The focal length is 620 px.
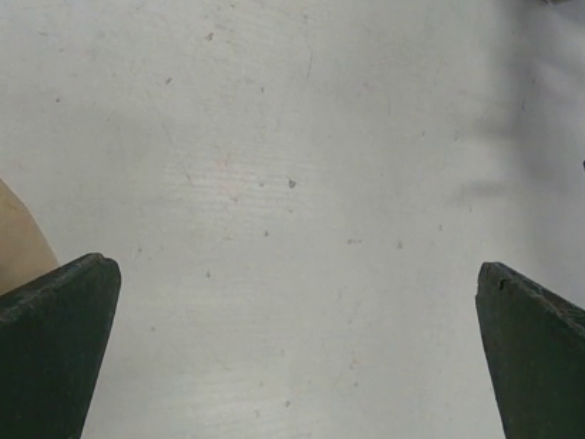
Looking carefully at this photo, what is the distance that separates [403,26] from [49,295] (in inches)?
13.16

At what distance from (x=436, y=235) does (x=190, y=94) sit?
0.656ft

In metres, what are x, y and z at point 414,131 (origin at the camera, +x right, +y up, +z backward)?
(0.080, 0.057, -0.399)

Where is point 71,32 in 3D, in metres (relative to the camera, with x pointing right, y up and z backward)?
(-0.091, 0.078, -0.256)

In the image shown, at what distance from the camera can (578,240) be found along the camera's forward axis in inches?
21.43

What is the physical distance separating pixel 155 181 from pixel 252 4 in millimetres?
109

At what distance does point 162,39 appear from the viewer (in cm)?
28.3

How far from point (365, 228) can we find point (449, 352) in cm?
11.6

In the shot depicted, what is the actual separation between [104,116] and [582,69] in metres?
0.472

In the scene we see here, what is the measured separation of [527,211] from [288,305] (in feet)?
0.836

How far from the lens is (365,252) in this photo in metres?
0.365

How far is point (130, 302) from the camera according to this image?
0.270 metres

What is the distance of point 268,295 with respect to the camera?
0.318 meters

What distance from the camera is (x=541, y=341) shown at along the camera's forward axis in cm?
10.6

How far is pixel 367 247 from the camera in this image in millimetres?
366

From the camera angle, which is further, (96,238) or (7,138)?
(96,238)

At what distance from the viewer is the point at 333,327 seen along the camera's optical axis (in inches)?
13.66

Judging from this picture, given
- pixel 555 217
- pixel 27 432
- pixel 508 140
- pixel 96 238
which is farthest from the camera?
pixel 555 217

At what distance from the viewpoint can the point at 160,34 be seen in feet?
0.928

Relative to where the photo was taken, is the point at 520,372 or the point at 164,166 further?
the point at 164,166

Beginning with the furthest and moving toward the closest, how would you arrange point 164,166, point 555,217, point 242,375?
point 555,217
point 242,375
point 164,166

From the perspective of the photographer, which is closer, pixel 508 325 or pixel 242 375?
pixel 508 325

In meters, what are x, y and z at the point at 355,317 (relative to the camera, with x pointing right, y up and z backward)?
(0.037, -0.056, -0.358)
